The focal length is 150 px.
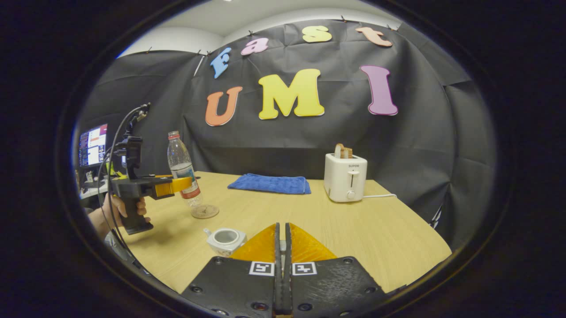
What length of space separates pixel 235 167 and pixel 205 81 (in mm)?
947

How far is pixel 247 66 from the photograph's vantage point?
2.472 feet

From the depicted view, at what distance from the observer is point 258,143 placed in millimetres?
769

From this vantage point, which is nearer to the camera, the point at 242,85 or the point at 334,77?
the point at 334,77

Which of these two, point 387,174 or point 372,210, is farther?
point 387,174

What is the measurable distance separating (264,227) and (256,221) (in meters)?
0.040

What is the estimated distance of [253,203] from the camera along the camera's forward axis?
0.463 meters

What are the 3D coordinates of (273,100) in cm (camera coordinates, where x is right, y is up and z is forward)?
(-6.3, 39.3, 71.3)

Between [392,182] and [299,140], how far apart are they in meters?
0.542

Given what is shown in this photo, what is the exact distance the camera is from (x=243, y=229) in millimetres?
306

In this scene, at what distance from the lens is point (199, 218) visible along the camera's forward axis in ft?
1.074

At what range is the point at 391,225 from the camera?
9.98 inches

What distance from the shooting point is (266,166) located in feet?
2.544

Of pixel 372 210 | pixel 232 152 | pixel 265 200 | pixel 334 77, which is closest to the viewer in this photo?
pixel 372 210

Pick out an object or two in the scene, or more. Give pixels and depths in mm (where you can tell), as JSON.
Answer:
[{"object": "monitor", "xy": [93, 144]}, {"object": "white toaster", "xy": [346, 177], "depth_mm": 417}, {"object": "round coaster", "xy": [204, 211], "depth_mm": 367}, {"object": "white teapot", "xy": [225, 239], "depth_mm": 206}, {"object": "bottle", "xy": [182, 170], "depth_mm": 261}, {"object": "wooden table", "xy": [353, 229], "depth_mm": 281}]

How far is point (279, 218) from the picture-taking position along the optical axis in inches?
14.39

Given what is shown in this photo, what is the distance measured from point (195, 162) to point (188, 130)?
12.65 inches

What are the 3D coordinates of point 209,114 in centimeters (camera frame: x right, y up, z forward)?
(-55.7, 41.1, 87.9)
